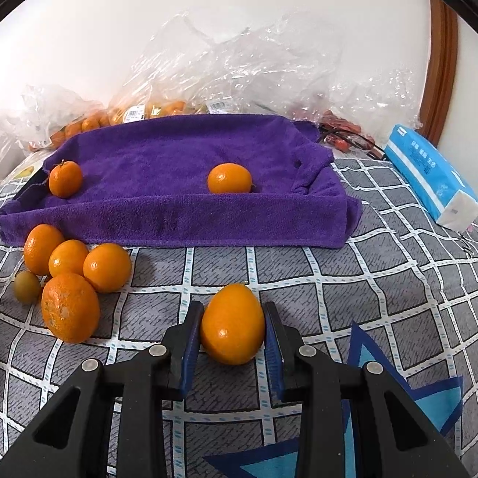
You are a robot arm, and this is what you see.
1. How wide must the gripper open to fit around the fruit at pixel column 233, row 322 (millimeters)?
Around 31 mm across.
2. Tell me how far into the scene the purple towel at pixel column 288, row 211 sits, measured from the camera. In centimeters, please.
Its depth is about 15 cm.
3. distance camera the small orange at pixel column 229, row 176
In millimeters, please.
The depth is 172 mm.
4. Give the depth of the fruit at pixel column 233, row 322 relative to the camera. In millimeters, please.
Roughly 97 mm.
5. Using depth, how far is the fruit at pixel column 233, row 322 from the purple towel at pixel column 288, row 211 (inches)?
My estimate is 3 in.
